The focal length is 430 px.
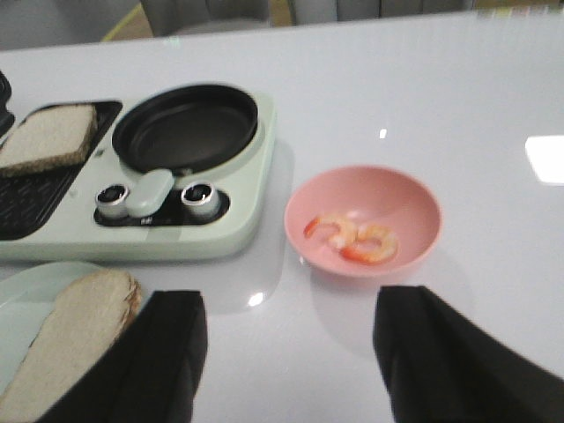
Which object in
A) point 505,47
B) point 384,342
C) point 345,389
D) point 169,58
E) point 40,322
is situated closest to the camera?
point 384,342

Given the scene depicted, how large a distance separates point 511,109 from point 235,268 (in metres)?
0.388

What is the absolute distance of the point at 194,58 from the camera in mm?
772

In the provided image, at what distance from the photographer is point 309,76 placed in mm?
668

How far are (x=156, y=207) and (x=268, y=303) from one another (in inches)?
5.11

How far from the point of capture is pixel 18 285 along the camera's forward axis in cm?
43.1

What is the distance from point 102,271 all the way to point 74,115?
0.249 metres

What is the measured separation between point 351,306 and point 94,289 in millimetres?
223

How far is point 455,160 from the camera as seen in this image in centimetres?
48.2

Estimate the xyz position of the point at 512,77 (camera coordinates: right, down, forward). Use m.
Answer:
(0.311, -0.166, 0.585)

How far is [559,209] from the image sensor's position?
41.4cm

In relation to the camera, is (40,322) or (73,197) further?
(73,197)

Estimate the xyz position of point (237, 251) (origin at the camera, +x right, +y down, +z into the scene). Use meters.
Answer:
(-0.042, 0.051, 0.436)

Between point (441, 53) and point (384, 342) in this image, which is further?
point (441, 53)

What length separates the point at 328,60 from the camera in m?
0.695

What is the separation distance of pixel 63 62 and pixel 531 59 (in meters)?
0.808

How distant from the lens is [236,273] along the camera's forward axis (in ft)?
1.372

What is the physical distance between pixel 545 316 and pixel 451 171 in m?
0.180

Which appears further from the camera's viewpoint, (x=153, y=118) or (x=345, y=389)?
(x=153, y=118)

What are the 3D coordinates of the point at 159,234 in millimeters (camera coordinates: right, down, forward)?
(-108, 30, 389)

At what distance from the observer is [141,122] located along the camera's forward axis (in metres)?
0.518

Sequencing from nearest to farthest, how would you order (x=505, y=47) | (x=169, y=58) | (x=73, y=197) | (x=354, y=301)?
(x=354, y=301) < (x=73, y=197) < (x=505, y=47) < (x=169, y=58)

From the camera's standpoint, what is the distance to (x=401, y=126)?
54.3cm
